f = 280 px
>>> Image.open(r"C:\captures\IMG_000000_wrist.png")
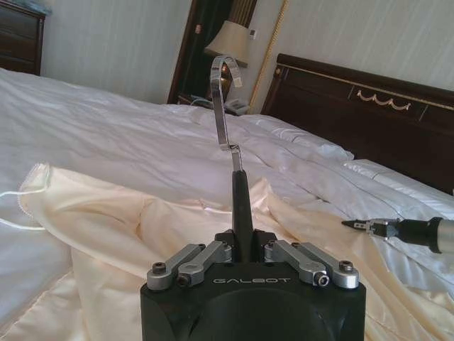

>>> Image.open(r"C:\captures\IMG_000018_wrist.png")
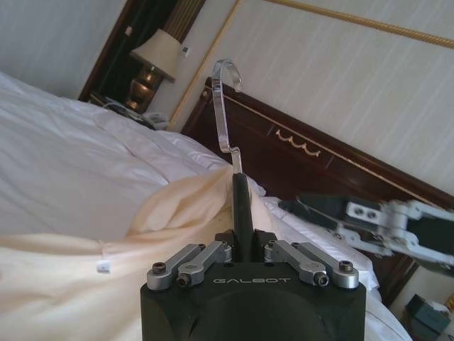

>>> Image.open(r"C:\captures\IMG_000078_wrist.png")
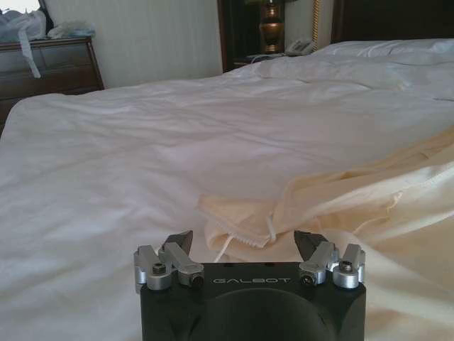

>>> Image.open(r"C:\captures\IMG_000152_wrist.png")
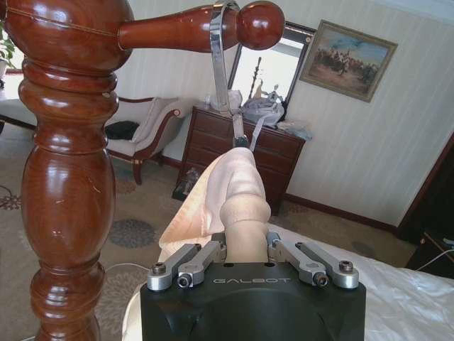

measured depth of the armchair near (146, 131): 8.9 feet
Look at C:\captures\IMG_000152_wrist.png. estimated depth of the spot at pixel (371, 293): 4.1 feet
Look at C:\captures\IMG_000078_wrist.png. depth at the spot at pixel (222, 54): 11.8 feet
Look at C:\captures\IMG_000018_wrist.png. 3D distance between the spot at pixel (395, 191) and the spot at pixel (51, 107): 6.0 feet
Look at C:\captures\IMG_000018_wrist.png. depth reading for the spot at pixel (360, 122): 5.9 feet
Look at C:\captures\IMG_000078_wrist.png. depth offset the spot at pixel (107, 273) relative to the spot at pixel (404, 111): -1.3 feet
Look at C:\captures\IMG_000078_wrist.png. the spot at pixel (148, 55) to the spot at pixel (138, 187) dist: 10.5 feet
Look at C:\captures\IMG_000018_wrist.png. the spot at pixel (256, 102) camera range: 6.9 feet
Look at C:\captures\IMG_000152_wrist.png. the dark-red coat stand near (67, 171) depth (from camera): 0.8 feet
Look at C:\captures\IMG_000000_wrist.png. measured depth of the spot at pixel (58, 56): 9.6 feet
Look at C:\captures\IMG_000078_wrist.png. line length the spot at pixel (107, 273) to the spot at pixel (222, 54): 12.1 feet
